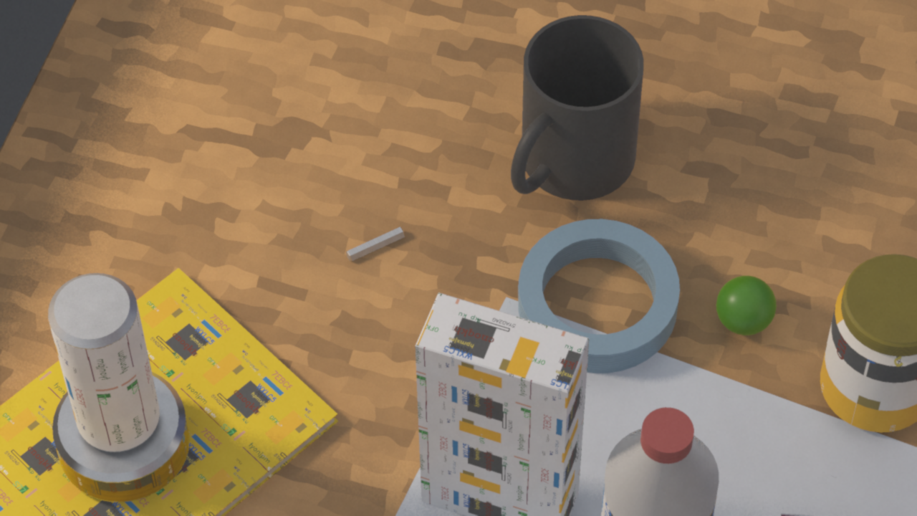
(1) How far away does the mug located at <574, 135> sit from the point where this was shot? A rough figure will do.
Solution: approx. 1.7 m
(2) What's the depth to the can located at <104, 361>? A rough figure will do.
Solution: approx. 1.5 m
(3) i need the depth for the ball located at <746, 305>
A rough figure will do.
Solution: approx. 1.7 m
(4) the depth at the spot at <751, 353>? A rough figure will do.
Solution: approx. 1.7 m
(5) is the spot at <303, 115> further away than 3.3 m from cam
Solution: no
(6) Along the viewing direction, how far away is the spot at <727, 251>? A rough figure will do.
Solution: approx. 1.7 m
